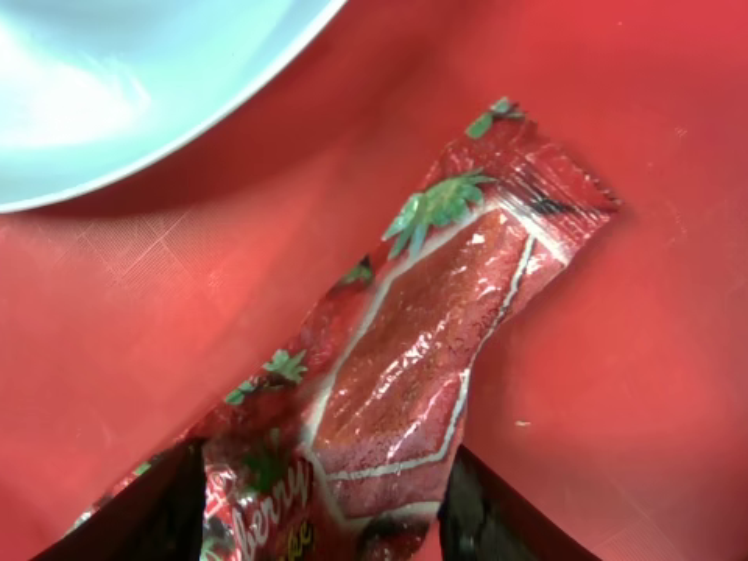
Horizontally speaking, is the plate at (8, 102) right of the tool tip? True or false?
false
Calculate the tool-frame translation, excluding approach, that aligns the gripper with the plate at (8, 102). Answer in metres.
0.065 m left; 0.061 m up
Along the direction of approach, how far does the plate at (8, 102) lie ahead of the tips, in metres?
0.038 m
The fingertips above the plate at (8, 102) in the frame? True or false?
false
